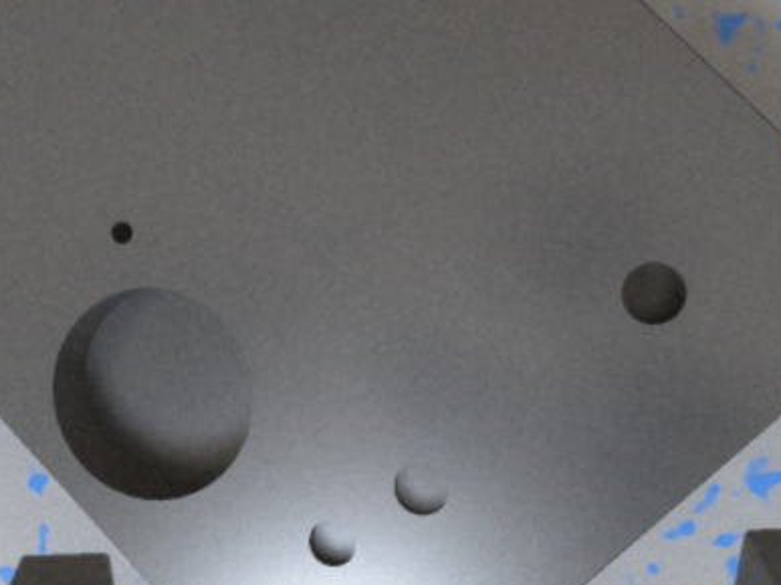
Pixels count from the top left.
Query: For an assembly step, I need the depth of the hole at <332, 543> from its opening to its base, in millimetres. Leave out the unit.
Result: 4
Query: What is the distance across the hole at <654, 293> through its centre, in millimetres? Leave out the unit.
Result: 13
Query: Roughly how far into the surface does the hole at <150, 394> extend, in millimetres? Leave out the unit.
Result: 16
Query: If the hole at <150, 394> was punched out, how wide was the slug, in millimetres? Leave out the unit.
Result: 48
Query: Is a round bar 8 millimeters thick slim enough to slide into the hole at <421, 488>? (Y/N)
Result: Y.
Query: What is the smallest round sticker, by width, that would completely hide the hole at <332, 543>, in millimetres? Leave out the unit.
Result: 11
